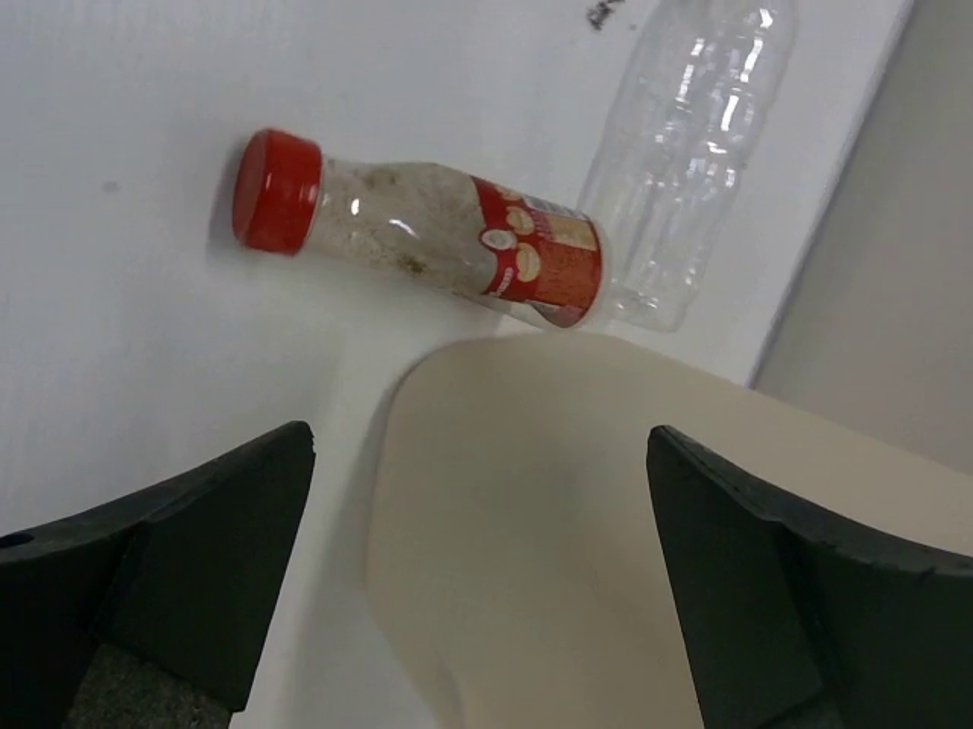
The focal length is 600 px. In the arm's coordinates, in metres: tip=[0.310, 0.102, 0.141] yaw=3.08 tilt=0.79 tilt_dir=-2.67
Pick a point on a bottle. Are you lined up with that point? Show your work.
Bottle: at (461, 234)
Spot straight below the gripper: (274, 289)
Error right in the image ≈ 0.055 m
Error up in the image ≈ 0.022 m
Image right, in the arm's axes = (cos(yaw), sin(yaw)) = (cos(3.08), sin(3.08)) = (-0.998, 0.062)
Image up, in the arm's axes = (-sin(yaw), cos(yaw)) = (-0.062, -0.998)
Move = error right · image right + error up · image up = 0.055 · (-0.998, 0.062) + 0.022 · (-0.062, -0.998) = (-0.056, -0.019) m
New position = tip + move = (0.310, 0.102) + (-0.056, -0.019) = (0.254, 0.083) m
Length of the move = √((-0.056)² + (-0.019)²) = 0.059 m
Lined up (within 0.02 m)? 0.059 ≥ 0.02, so no
